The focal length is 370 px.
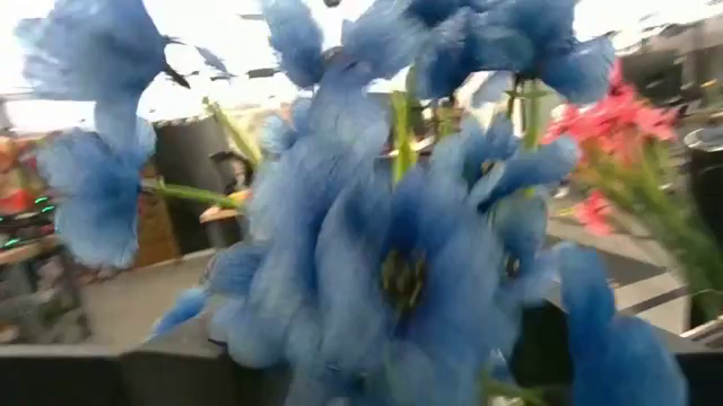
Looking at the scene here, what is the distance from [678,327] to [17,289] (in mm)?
3831

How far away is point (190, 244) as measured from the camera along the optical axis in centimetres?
461.8

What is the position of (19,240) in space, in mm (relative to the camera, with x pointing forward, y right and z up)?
(2458, -2342, -233)

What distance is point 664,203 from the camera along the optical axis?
283 millimetres

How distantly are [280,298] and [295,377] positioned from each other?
1.5 cm

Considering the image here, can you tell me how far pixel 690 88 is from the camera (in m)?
3.45

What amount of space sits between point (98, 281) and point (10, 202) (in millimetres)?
2023

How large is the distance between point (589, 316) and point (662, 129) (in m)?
0.28

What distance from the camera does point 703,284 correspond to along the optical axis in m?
0.27

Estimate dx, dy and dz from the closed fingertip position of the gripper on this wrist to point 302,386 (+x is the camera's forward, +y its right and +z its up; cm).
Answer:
(-3.9, -2.2, -1.6)

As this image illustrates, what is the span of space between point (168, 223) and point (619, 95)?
16.652 feet

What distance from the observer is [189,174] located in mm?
4015

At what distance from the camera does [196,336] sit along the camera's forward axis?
0.198 feet

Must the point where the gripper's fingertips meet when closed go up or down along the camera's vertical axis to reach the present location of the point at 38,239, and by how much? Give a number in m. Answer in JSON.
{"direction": "down", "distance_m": 0.214}

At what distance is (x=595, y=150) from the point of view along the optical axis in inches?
11.42

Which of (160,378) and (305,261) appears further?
(305,261)

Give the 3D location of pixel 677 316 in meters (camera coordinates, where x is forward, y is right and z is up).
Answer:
(1.940, 1.676, -0.590)

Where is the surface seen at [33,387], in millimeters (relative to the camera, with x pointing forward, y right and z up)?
(36, -32, -18)

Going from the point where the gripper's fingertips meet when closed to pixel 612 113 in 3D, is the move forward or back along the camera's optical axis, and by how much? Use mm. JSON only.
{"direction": "forward", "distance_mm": 171}

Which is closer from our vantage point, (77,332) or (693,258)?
(693,258)

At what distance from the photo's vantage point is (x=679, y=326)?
185.5 cm

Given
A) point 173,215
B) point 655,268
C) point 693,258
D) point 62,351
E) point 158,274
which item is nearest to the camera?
point 62,351

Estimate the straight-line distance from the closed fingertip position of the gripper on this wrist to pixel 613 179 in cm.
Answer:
26.4

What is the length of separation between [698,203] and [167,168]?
4.36 meters

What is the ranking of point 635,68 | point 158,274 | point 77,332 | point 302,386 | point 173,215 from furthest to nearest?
point 173,215 > point 158,274 > point 635,68 > point 77,332 > point 302,386

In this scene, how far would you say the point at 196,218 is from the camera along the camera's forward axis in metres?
4.55

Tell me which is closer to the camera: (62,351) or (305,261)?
(62,351)
